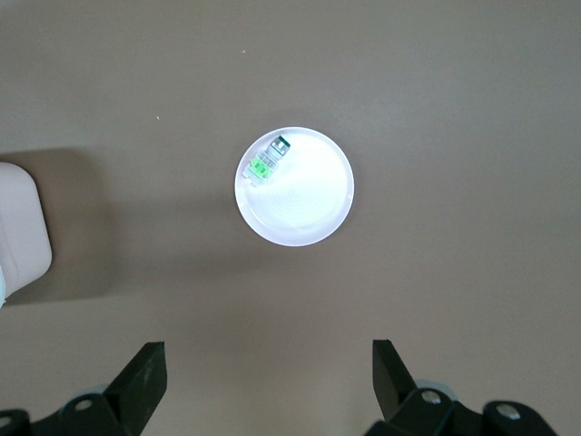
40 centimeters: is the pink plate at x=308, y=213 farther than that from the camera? yes
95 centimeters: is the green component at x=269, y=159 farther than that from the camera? no
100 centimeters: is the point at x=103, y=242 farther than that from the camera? no
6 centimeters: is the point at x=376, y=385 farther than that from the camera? yes
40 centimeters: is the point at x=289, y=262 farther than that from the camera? yes
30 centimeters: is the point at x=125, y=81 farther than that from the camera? yes
